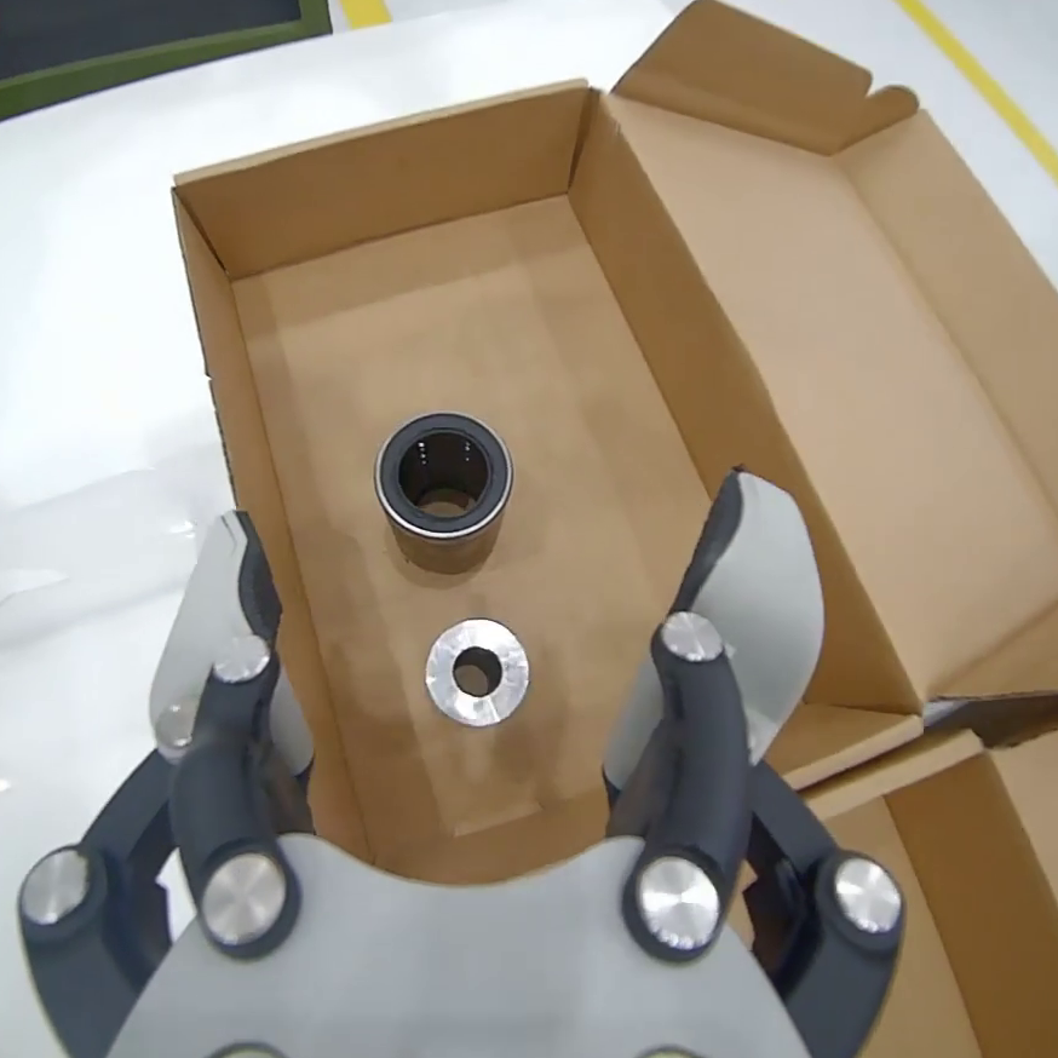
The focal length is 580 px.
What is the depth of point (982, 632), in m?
0.222
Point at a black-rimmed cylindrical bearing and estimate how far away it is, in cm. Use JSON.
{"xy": [444, 473], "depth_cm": 25.1}
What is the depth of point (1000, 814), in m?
0.191
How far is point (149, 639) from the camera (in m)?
0.262
